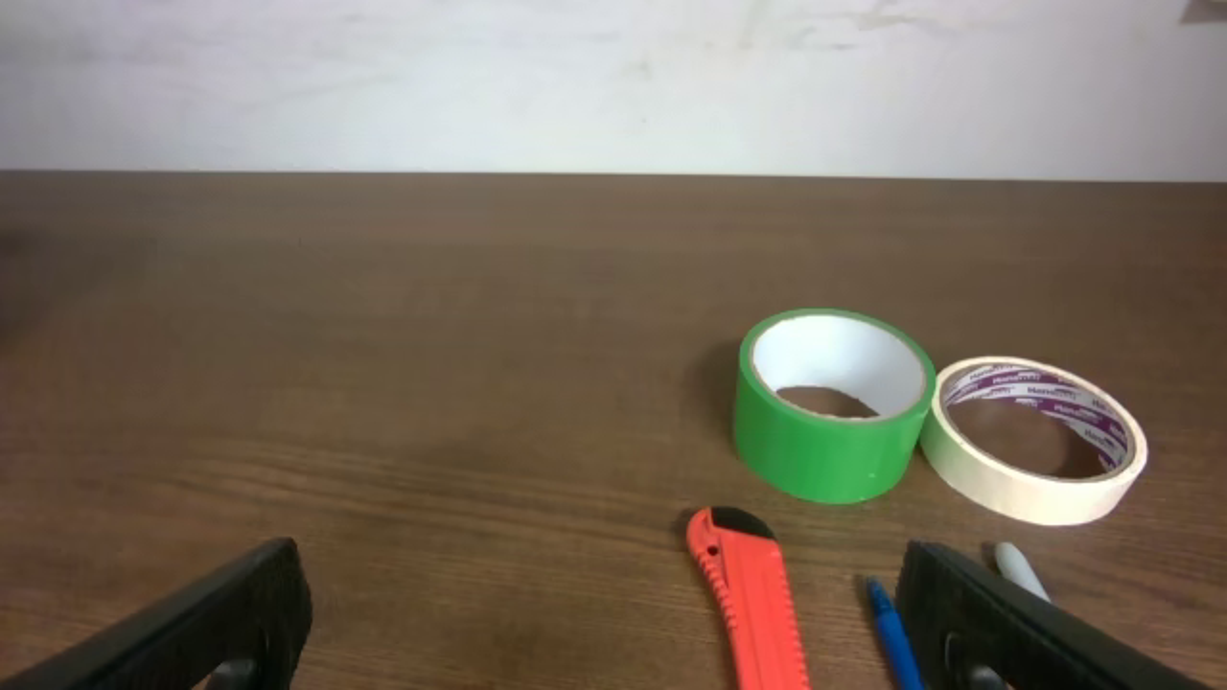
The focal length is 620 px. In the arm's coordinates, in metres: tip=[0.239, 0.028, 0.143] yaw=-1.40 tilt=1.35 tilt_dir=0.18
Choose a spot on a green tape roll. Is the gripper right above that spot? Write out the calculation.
Green tape roll: pixel (833, 459)
Where the gripper would land: below the image
Error right in the image ≈ 0.091 m
Error up in the image ≈ 0.132 m
Image right, in the arm's axes = (cos(yaw), sin(yaw)) = (cos(-1.40), sin(-1.40)) = (0.170, -0.985)
Image up, in the arm's axes = (-sin(yaw), cos(yaw)) = (0.985, 0.170)
Move = error right · image right + error up · image up = 0.091 · (0.170, -0.985) + 0.132 · (0.985, 0.170) = (0.145, -0.067) m
New position = tip + move = (0.239, 0.028) + (0.145, -0.067) = (0.384, -0.039) m
Length of the move = √(0.145² + (-0.067)²) = 0.160 m
Lined up (within 0.02 m)? 0.160 ≥ 0.02, so no
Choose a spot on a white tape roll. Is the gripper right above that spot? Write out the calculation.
White tape roll: pixel (1041, 499)
Where the gripper would land: below the image
Error right in the image ≈ 0.181 m
Error up in the image ≈ 0.119 m
Image right, in the arm's axes = (cos(yaw), sin(yaw)) = (cos(-1.40), sin(-1.40)) = (0.170, -0.985)
Image up, in the arm's axes = (-sin(yaw), cos(yaw)) = (0.985, 0.170)
Move = error right · image right + error up · image up = 0.181 · (0.170, -0.985) + 0.119 · (0.985, 0.170) = (0.148, -0.158) m
New position = tip + move = (0.239, 0.028) + (0.148, -0.158) = (0.387, -0.130) m
Length of the move = √(0.148² + (-0.158)²) = 0.216 m
Lined up (within 0.02 m)? 0.216 ≥ 0.02, so no
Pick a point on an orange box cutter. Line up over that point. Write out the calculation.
Orange box cutter: pixel (731, 539)
Where the gripper would land: below the image
Error right in the image ≈ 0.043 m
Error up in the image ≈ 0.104 m
Image right, in the arm's axes = (cos(yaw), sin(yaw)) = (cos(-1.40), sin(-1.40)) = (0.170, -0.985)
Image up, in the arm's axes = (-sin(yaw), cos(yaw)) = (0.985, 0.170)
Move = error right · image right + error up · image up = 0.043 · (0.170, -0.985) + 0.104 · (0.985, 0.170) = (0.110, -0.025) m
New position = tip + move = (0.239, 0.028) + (0.110, -0.025) = (0.349, 0.003) m
Length of the move = √(0.110² + (-0.025)²) = 0.113 m
Lined up to begin with (within 0.02 m)? 0.113 ≥ 0.02, so no
